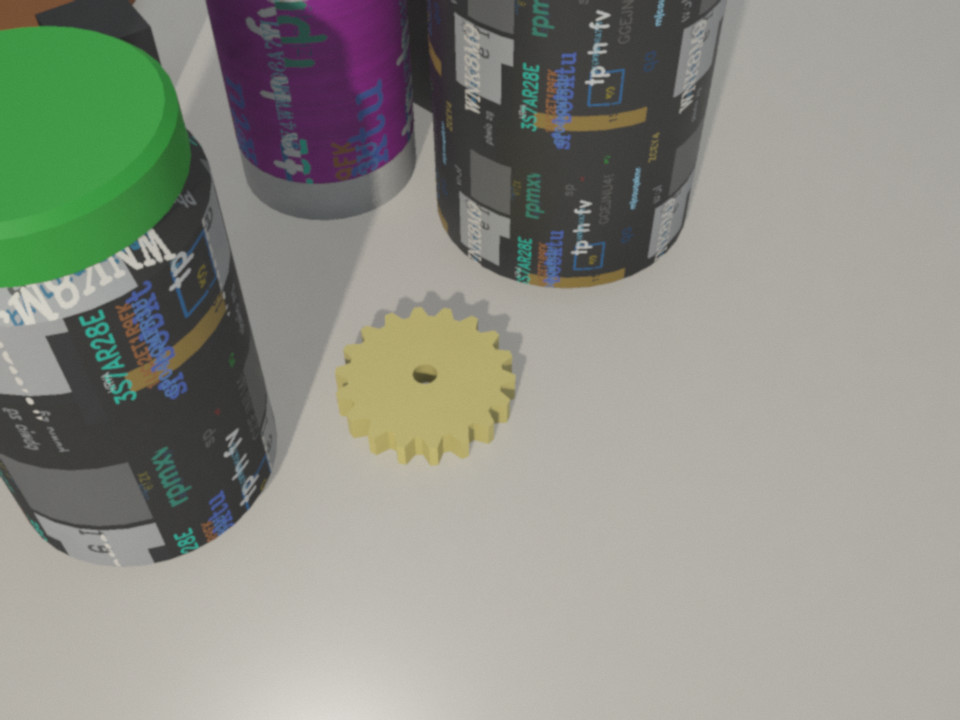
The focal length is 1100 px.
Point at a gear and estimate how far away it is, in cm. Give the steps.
Location: (435, 407)
Opposite edges: (337, 383), (514, 389)
Size in the image = √((514 − 337)² + (389 − 383)²) = 177 px
True size ≈ 4.8 cm
Distance from the camera = focal length × true size ÷ size in the image = 1100 × 4.8 ÷ 177 = 29.8 cm
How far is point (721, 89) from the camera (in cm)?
38.2
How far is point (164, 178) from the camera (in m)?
0.20
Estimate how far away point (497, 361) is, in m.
0.30
